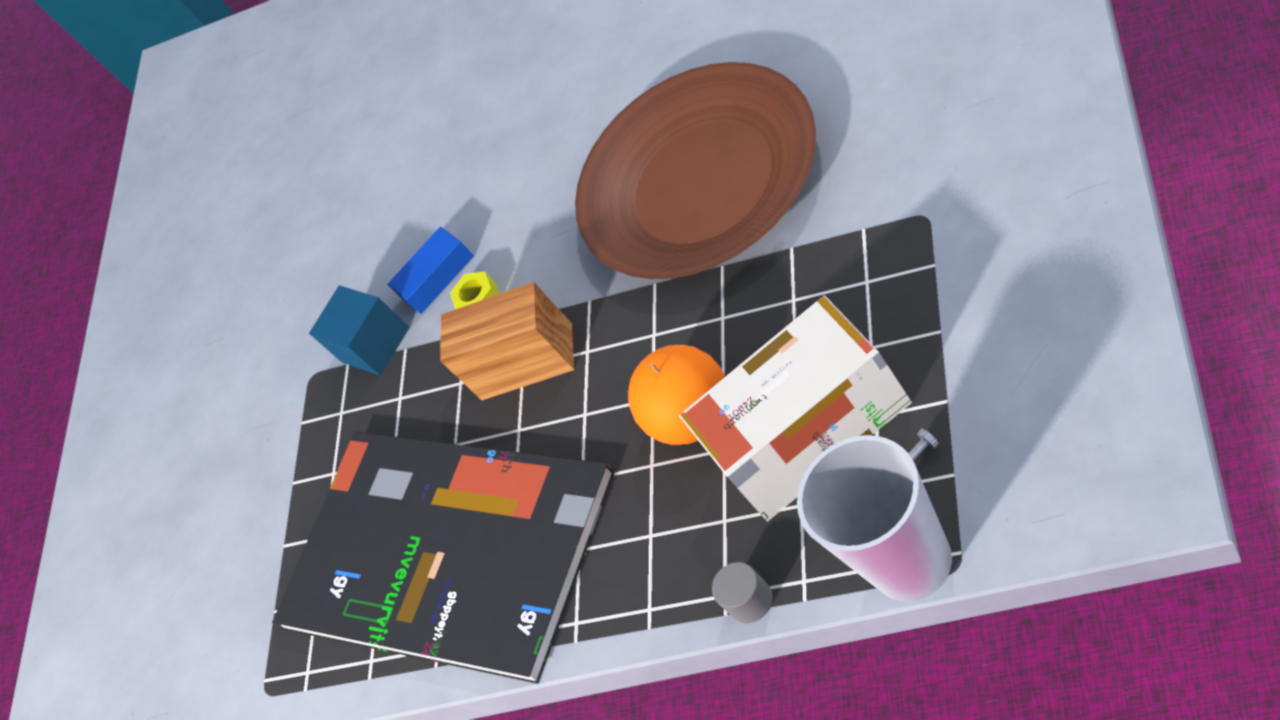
depth to the spot at pixel (x=1233, y=500) (m) = 1.69
more remote of the cup near (x=867, y=508) and the block near (x=507, y=341) = block
the box near (x=794, y=405)–the cylinder near (x=742, y=592) distance (m) = 0.12
estimated 3D distance, the cup near (x=867, y=508) to the spot at pixel (x=191, y=299) (m) = 0.70
relative depth the spot at pixel (x=152, y=466) wrt the box near (x=794, y=405) (m) = 0.33
